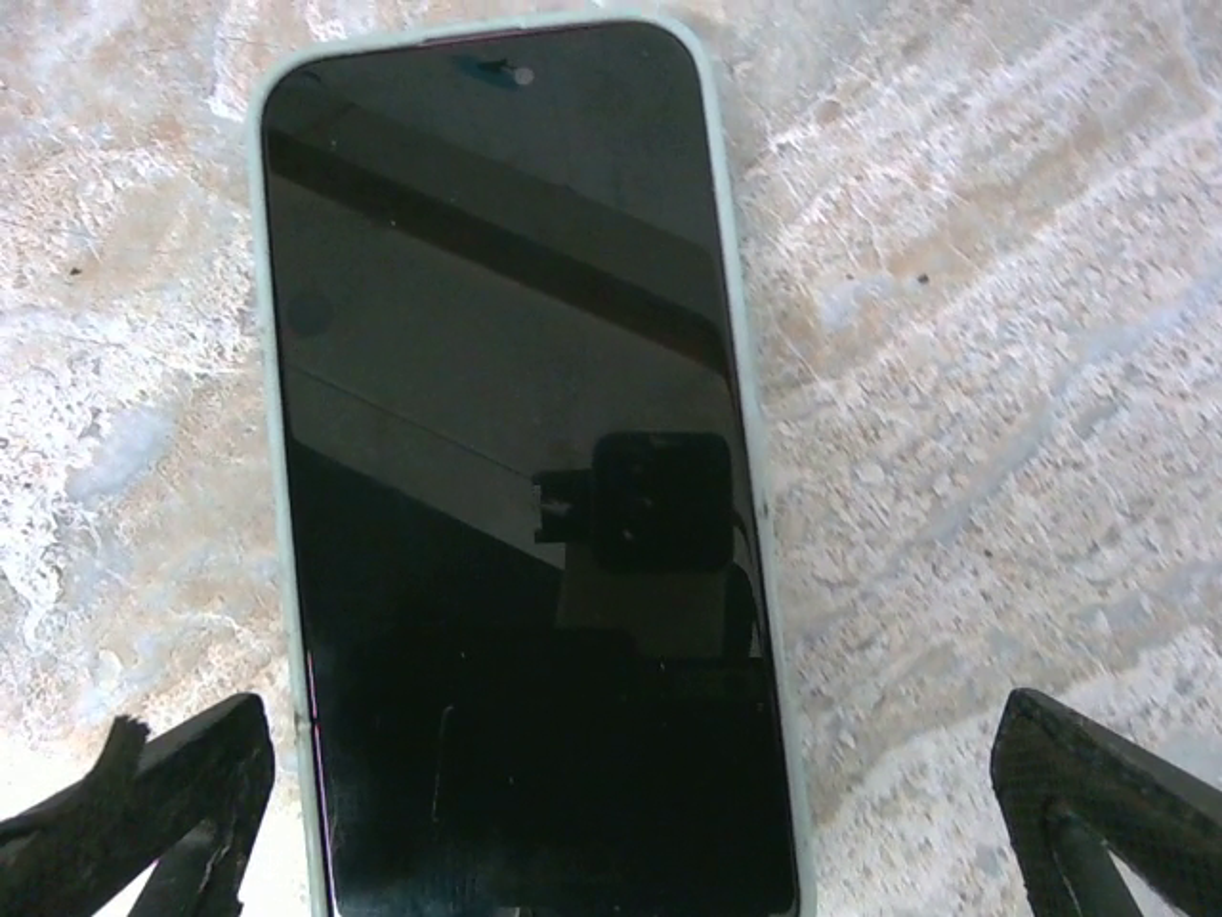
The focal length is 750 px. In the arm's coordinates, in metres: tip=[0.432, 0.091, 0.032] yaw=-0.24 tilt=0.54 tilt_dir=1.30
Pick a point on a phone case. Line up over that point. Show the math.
Phone case: pixel (401, 39)
Spot straight below the gripper: (632, 705)
Offset right in the image ≈ -0.034 m
Offset up in the image ≈ 0.103 m
Image right, in the arm's axes = (cos(yaw), sin(yaw)) = (cos(-0.24), sin(-0.24)) = (0.971, -0.238)
Image up, in the arm's axes = (-sin(yaw), cos(yaw)) = (0.238, 0.971)
Move = offset right × image right + offset up × image up = -0.034 × (0.971, -0.238) + 0.103 × (0.238, 0.971) = (-0.009, 0.108) m
Target = tip + move = (0.432, 0.091) + (-0.009, 0.108) = (0.423, 0.199) m
Length of the move = √((-0.009)² + 0.108²) = 0.108 m
Already lined up (within 0.02 m)? 0.108 ≥ 0.02, so no
